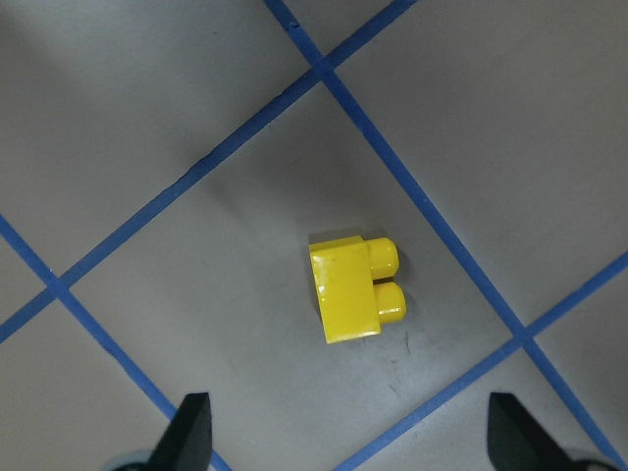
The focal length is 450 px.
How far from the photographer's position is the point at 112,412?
0.33 meters

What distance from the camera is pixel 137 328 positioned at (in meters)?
0.32

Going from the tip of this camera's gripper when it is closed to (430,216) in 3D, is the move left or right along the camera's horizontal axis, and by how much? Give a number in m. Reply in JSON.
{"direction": "right", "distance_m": 0.067}

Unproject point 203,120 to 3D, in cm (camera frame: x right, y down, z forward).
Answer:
(-7.5, -7.8, 30.3)

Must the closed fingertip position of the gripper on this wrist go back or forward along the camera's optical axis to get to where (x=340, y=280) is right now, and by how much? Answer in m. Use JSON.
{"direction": "forward", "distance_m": 0.130}

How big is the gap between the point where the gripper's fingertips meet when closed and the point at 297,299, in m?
0.17

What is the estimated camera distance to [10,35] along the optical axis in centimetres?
29.2

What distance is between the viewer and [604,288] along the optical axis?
328mm

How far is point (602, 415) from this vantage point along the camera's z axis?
0.34 m

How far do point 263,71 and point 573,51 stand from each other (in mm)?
207

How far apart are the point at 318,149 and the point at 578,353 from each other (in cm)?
24.2

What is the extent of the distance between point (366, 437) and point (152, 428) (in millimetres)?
159

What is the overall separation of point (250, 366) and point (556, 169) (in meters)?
0.26

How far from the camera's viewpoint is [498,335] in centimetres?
33.1

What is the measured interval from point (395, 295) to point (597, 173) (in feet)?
0.54

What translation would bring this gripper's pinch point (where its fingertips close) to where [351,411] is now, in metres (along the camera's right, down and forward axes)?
(0.014, 0.072, 0.178)

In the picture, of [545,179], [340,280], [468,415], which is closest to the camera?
[340,280]

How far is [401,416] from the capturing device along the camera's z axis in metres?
0.34

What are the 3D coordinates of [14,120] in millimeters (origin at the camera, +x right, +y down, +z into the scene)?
(-200, -78, 300)

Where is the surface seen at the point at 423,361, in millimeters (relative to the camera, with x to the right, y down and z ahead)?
(78, 91, 333)

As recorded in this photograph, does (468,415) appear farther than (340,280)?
Yes

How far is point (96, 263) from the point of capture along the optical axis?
0.32 m

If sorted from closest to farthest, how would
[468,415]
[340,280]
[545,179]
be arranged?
[340,280] → [545,179] → [468,415]

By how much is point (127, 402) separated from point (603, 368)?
0.35m

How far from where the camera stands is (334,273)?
11.41 inches
